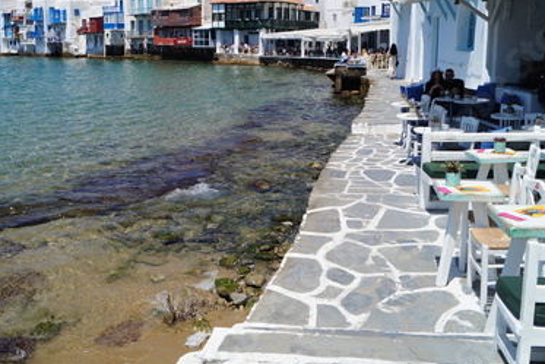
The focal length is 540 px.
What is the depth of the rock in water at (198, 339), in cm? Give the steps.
Endpoints: (185, 346), (209, 333)
Real span ≈ 24.3 cm
Span in pixels = √((209 - 185)² + (346 - 333)²) = 27 px
Depth = focal length × real span / span in pixels = 540 × 24.3 / 27 = 486.0 cm
